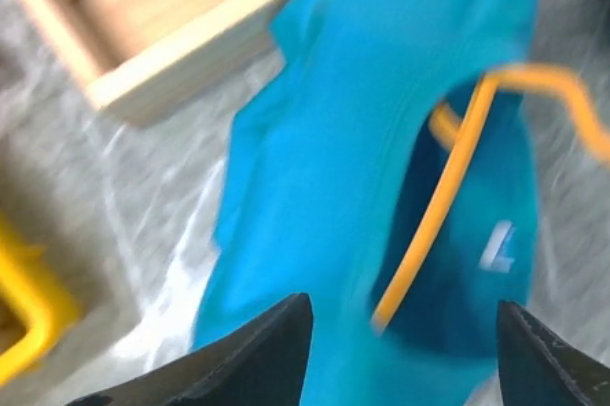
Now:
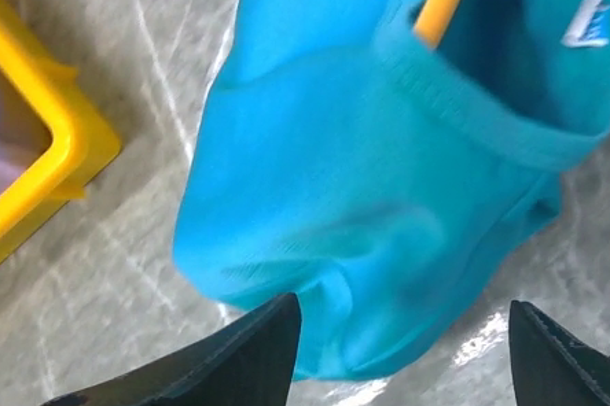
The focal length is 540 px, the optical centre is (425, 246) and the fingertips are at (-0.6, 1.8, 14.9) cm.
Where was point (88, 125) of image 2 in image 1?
[57, 305]
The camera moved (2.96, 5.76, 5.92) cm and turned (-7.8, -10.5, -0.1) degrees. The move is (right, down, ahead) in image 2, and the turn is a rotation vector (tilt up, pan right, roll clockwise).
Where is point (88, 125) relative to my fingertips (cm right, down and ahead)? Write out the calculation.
Match in image 1: (57, 305)
Lens distortion: small
Without the rotation = (57, 305) rotated by (7.8, 10.5, 0.1) degrees = (189, 228)
Parallax in y = 228 - 125 = 103 px
Pixels from centre = 228 - 246 = -18 px
Depth = (focal length * move down - pixels from centre * move ahead) / parallax = (540 * 5.76 - (-18) * 5.92) / 103 = (3110.4 - (-106.56)) / 103 = 3216.96 / 103 = 31.2 cm
Right of the camera ~ -19.7 cm
Down from the camera ~ -7.1 cm
From the fingertips = (right, down, depth) - fingertips = (-19.7, -7.1, 31.2) - (-0.6, 1.8, 14.9) = (-19.1, -8.9, 16.3) cm
Is that point where the fingertips would close? no
